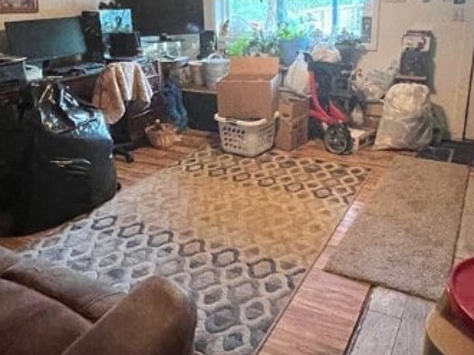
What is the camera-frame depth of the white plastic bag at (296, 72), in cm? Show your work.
Edge pixels: (299, 53), (299, 96)
Real span across the view ≈ 39.3 cm
Apparent span = 96 − 53 = 43 px
Focal length ≈ 430 px
Distance from the camera = focal length × real span ÷ apparent span = 430 × 39.3 ÷ 43 = 393.0 cm
